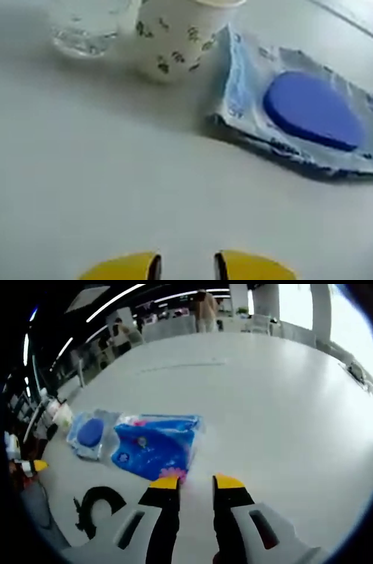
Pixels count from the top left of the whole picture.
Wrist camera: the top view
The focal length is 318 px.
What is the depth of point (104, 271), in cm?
8.7
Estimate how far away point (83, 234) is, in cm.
14.5
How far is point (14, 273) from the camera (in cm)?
11.9
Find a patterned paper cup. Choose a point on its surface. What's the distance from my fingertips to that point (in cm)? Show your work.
Where the fingertips would meet: at (182, 237), depth ~ 12.4 cm
Patterned paper cup: at (187, 12), depth ~ 17.0 cm
Ahead = object depth - fingertip depth = 17.0 - 12.4 = 4.6 cm
Right of the fingertips ~ 0.2 cm
Down from the fingertips ~ -10.7 cm
Distance = sqrt(ahead**2 + right**2 + down**2) = sqrt(4.6**2 + 0.2**2 + (-10.7)**2) = 11.6 cm
